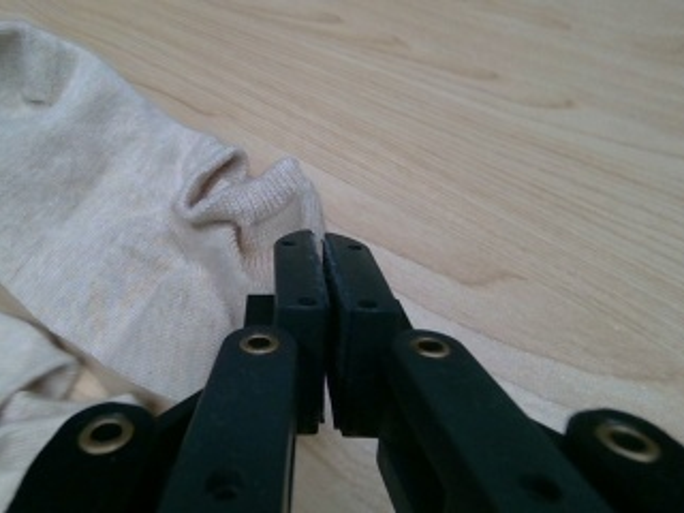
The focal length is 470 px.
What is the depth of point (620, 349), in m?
0.131
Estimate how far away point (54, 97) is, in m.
0.160
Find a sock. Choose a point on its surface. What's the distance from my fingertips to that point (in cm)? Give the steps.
Where the fingertips would meet: pixel (315, 292), depth: about 11.2 cm
Sock: pixel (112, 212), depth: about 14.6 cm
Ahead = object depth - fingertip depth = 14.6 - 11.2 = 3.4 cm
Right of the fingertips: about -6.1 cm
Down from the fingertips: about -2.2 cm
Total distance = sqrt(ahead^2 + right^2 + down^2) = sqrt(3.4^2 + (-6.1)^2 + (-2.2)^2) = 7.3 cm
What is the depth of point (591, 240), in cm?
15.3
